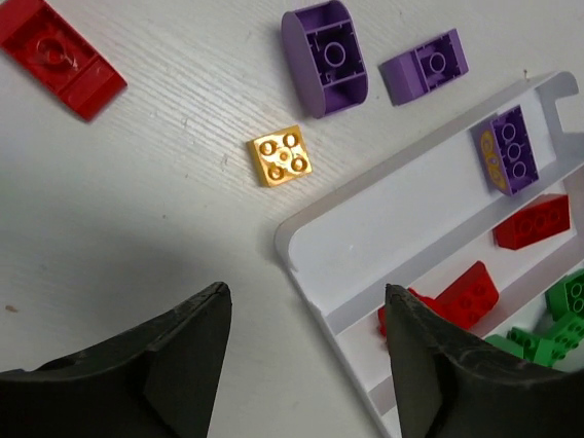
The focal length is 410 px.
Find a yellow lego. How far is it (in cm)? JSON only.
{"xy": [280, 155], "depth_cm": 25.5}
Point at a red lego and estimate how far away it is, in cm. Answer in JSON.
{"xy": [39, 40], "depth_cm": 20.1}
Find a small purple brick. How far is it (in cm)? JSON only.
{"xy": [418, 71], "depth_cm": 27.7}
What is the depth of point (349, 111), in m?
0.29
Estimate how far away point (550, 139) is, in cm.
35.4
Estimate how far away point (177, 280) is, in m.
0.27
